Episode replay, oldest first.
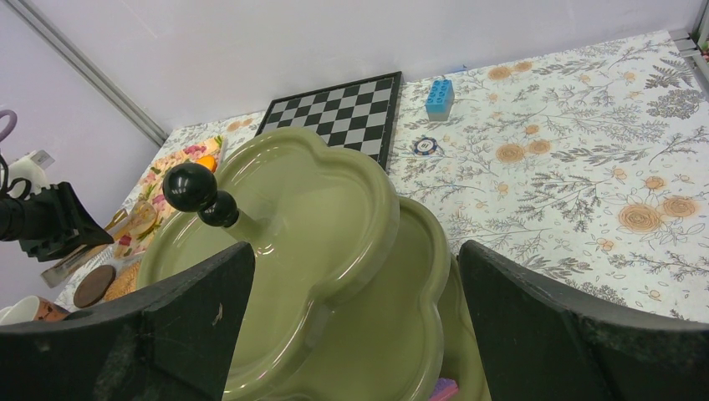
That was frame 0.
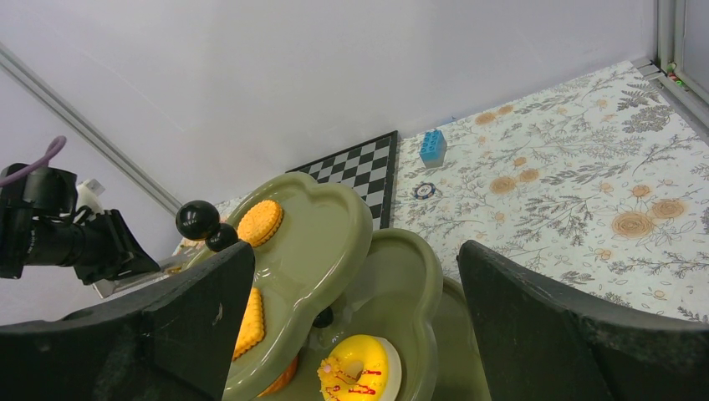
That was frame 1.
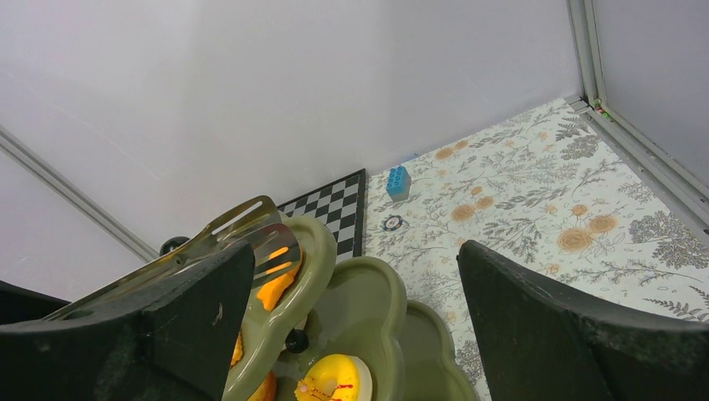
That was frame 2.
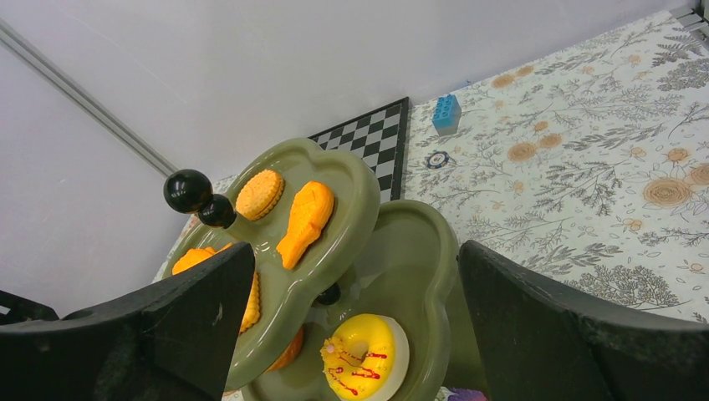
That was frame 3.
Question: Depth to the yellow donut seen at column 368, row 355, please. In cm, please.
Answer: Estimated at 25.9 cm.

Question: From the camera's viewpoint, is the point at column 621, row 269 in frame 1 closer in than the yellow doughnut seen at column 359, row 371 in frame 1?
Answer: no

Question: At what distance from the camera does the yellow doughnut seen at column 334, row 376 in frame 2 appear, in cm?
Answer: It's about 31.0 cm away.

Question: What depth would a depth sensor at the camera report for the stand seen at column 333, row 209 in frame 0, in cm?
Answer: 24.1 cm.

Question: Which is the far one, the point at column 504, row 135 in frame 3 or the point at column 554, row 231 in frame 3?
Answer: My answer is the point at column 504, row 135 in frame 3.

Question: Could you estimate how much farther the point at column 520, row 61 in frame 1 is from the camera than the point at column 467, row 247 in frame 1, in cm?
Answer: Roughly 53.1 cm farther from the camera.

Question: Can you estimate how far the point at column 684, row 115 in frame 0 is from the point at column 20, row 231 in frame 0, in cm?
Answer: Somewhere around 89.7 cm.

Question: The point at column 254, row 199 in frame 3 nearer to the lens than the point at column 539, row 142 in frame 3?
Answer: yes

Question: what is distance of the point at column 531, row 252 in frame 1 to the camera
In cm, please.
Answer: Close to 46.4 cm.

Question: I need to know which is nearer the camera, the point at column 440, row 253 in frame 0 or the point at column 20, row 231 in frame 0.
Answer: Pretty sure it's the point at column 440, row 253 in frame 0.

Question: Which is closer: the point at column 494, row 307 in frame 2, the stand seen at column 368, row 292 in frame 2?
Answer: It looks like the point at column 494, row 307 in frame 2 is nearer.

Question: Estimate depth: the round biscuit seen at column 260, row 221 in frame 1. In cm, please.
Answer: Roughly 32.5 cm from the viewpoint.

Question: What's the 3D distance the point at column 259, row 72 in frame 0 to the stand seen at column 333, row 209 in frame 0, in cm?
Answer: The distance is about 65.9 cm.

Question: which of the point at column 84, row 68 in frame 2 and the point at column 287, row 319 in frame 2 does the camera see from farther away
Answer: Looks like the point at column 84, row 68 in frame 2.

